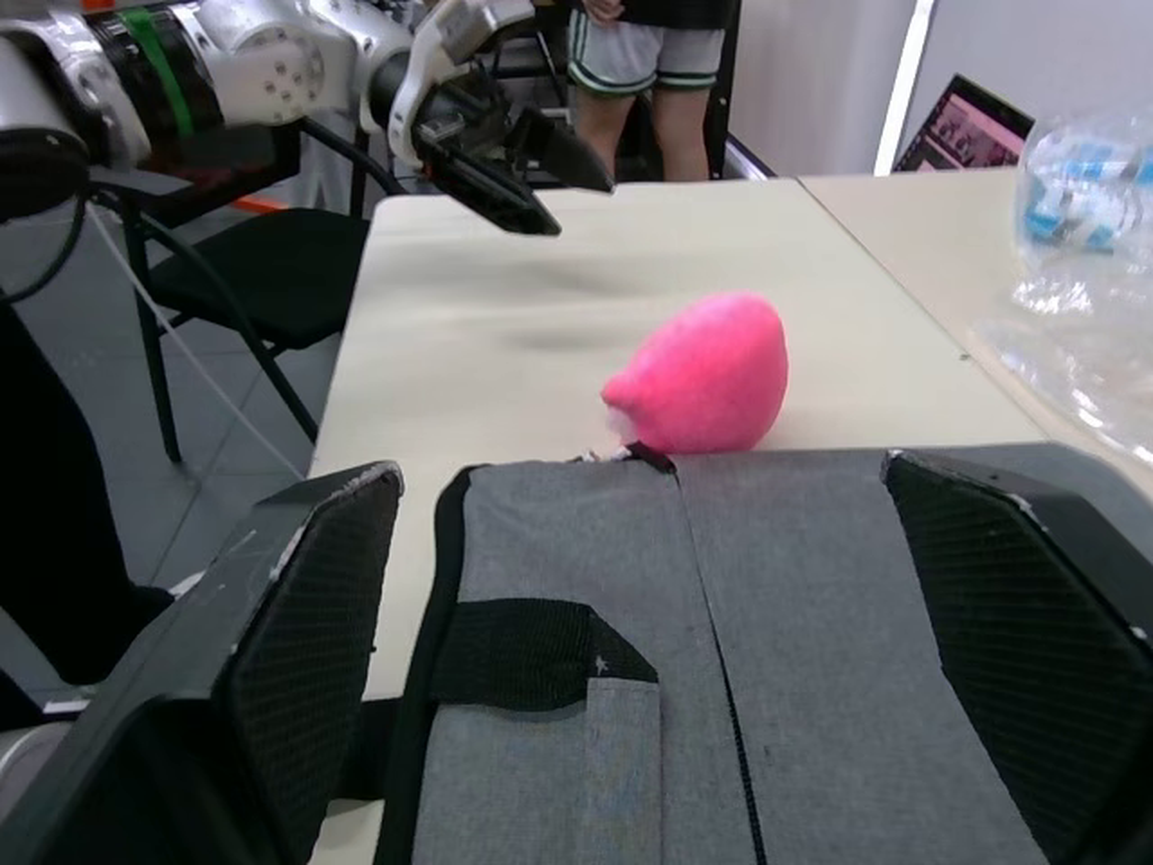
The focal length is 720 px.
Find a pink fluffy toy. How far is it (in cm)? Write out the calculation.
Pixel: (703, 386)
Endpoints: (610, 380), (786, 369)
Size in pixels = √((786 − 610)² + (380 − 369)²) = 176 px
Real size ≈ 7.7 cm
Depth = focal length × real size / size in pixels = 720 × 7.7 / 176 = 31.5 cm
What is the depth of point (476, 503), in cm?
29.9
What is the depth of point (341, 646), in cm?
7.8
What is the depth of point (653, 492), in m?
0.295
